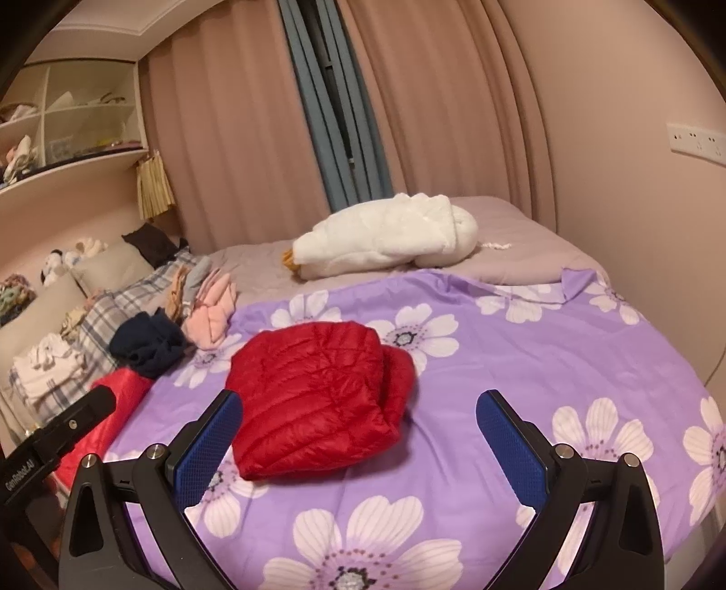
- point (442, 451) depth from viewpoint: 33.8 cm.
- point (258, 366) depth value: 43.7 cm.
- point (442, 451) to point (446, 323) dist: 32.5 cm.
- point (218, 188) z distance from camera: 138.5 cm.
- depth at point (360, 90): 106.8 cm.
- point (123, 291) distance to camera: 95.0 cm.
